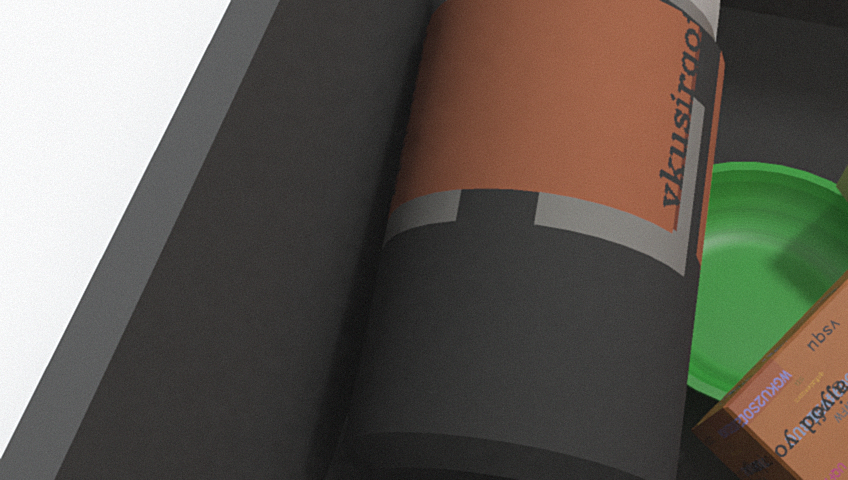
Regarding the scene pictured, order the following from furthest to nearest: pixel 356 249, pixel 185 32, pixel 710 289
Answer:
pixel 185 32 > pixel 710 289 > pixel 356 249

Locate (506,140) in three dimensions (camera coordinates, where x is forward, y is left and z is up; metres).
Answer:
(0.313, -0.018, 0.022)

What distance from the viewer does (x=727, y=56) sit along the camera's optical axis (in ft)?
1.515

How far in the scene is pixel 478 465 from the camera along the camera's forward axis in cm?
29.1

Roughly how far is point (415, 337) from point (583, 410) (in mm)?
40

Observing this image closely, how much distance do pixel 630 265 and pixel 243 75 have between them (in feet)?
0.385

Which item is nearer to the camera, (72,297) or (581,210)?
(581,210)

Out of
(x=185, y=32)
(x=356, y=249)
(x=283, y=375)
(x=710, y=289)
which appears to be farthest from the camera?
(x=185, y=32)

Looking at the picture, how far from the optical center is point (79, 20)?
1.547ft

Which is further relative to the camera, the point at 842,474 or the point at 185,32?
the point at 185,32

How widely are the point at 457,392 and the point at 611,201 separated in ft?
0.179

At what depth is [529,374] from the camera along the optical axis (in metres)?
0.292

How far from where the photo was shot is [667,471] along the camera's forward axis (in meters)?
0.307

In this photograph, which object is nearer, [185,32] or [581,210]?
[581,210]

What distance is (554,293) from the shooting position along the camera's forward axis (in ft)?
0.980

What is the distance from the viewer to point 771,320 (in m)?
0.391

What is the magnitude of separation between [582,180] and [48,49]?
0.227 m

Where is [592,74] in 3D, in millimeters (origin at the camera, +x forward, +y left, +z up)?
(316, -38, 37)

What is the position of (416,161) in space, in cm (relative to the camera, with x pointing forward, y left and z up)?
(32.9, 0.2, 1.8)

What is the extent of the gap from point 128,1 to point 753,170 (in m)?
0.217

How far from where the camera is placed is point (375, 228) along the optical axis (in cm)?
35.9

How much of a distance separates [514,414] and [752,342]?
0.121 metres

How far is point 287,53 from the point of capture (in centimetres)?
24.1
